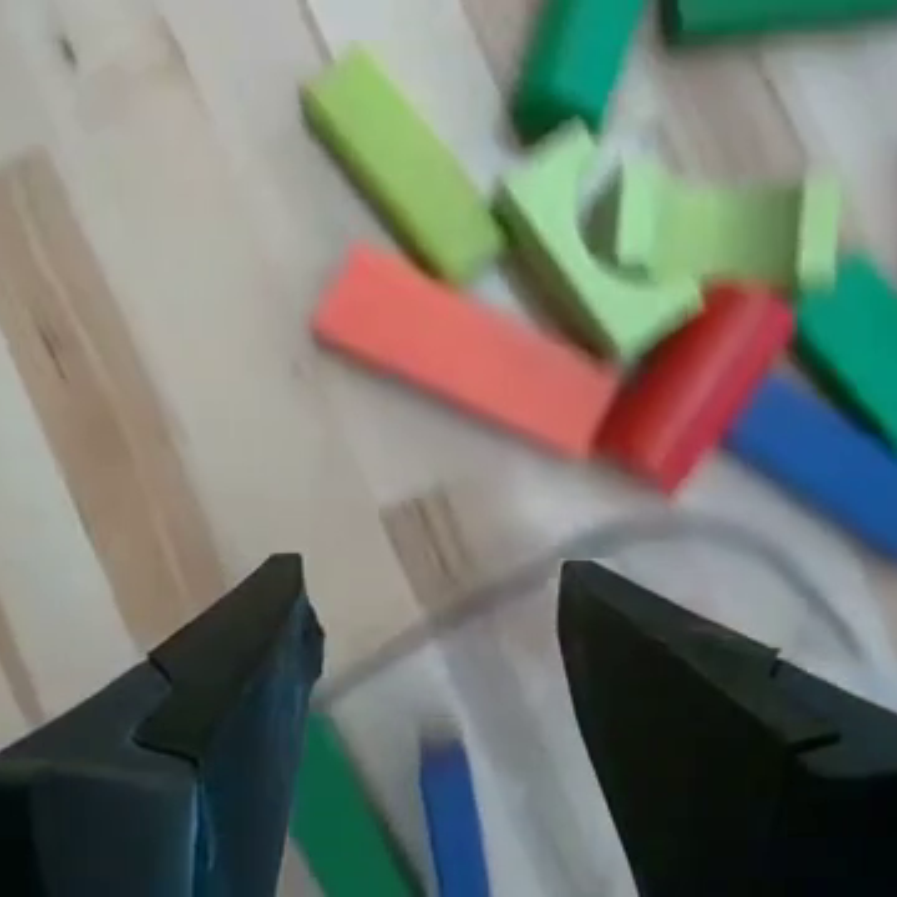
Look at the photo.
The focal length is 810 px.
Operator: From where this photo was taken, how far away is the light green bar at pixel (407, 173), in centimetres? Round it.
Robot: 24 centimetres
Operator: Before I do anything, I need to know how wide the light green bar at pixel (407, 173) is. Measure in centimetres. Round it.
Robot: 3 centimetres
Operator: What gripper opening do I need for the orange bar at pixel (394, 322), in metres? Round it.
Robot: 0.03 metres
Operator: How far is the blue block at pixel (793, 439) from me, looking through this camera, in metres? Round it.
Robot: 0.24 metres
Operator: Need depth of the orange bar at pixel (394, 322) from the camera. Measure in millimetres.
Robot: 240 millimetres
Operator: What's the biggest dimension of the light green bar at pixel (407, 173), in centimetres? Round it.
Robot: 7 centimetres
